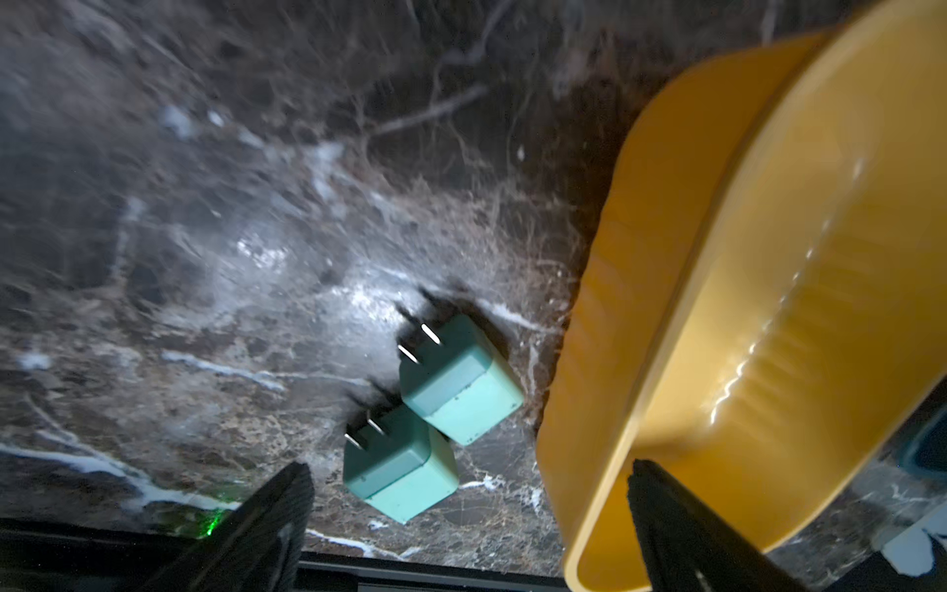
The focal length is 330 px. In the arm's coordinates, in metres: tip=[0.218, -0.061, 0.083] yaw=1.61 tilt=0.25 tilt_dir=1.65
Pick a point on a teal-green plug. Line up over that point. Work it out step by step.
Teal-green plug: at (461, 389)
Where the gripper would land: (437, 365)
Offset right in the picture ~ 0.010 m
Offset up in the picture ~ -0.010 m
Picture right, in the arm's axes = (cos(yaw), sin(yaw)) = (cos(1.61), sin(1.61)) = (-0.039, 0.999)
Picture up, in the arm's axes = (-sin(yaw), cos(yaw)) = (-0.999, -0.039)
Move = offset right * picture right + offset up * picture up = 0.010 * (-0.039, 0.999) + (-0.010) * (-0.999, -0.039) = (0.010, 0.010) m
New position = tip + move = (0.218, -0.061) + (0.010, 0.010) = (0.228, -0.051) m
Length of the move = sqrt(0.010**2 + 0.010**2) = 0.014 m
Lined up before the move (within 0.02 m)? 0.014 < 0.02, so yes
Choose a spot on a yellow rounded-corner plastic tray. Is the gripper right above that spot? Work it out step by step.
Yellow rounded-corner plastic tray: at (754, 348)
Where the gripper would land: (437, 365)
Offset right in the picture ~ 0.206 m
Offset up in the picture ~ -0.039 m (as if seen from straight overhead; perspective puts the point's pixel above the landing spot)
Picture right, in the arm's axes = (cos(yaw), sin(yaw)) = (cos(1.61), sin(1.61)) = (-0.039, 0.999)
Picture up, in the arm's axes = (-sin(yaw), cos(yaw)) = (-0.999, -0.039)
Move = offset right * picture right + offset up * picture up = 0.206 * (-0.039, 0.999) + (-0.039) * (-0.999, -0.039) = (0.031, 0.207) m
New position = tip + move = (0.218, -0.061) + (0.031, 0.207) = (0.249, 0.146) m
Length of the move = sqrt(0.031**2 + 0.207**2) = 0.209 m
Lined up (within 0.02 m)? 0.209 >= 0.02, so no
